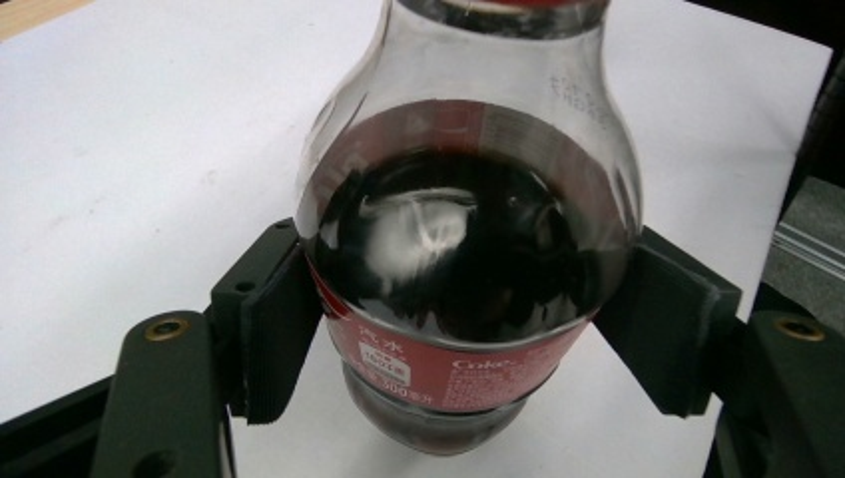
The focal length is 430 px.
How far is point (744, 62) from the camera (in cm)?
33.1
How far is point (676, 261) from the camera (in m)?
0.083
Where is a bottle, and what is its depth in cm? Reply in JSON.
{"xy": [467, 214], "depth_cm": 6.8}
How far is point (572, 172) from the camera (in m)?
0.070
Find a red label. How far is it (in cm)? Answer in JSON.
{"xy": [445, 379], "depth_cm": 8.0}
